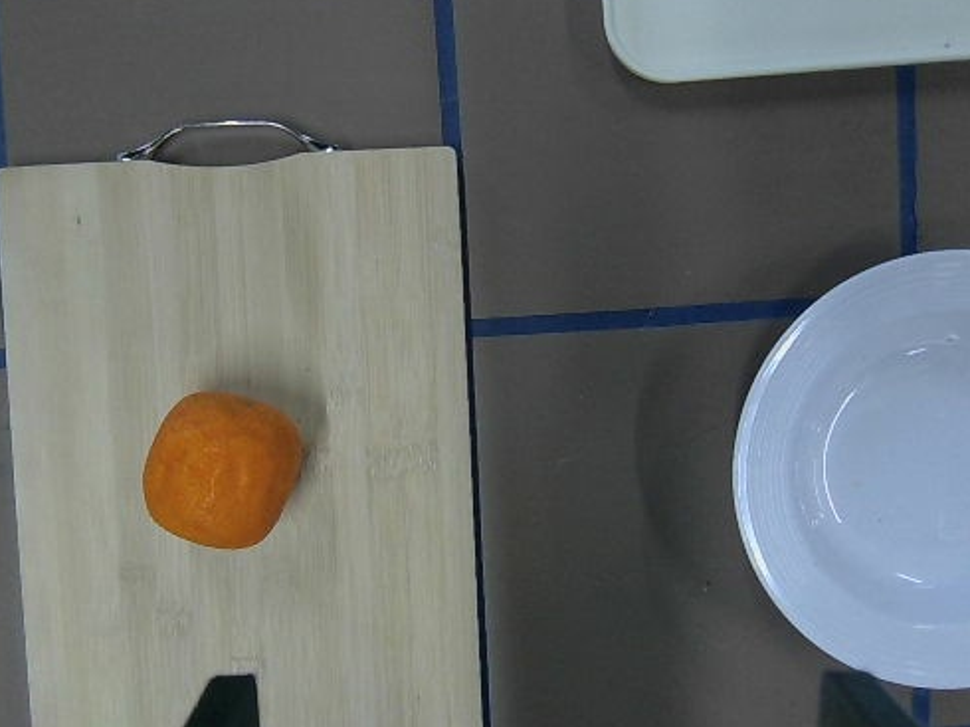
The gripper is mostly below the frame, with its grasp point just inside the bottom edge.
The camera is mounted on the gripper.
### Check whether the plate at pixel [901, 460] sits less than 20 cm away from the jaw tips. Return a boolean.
False

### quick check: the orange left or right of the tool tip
left

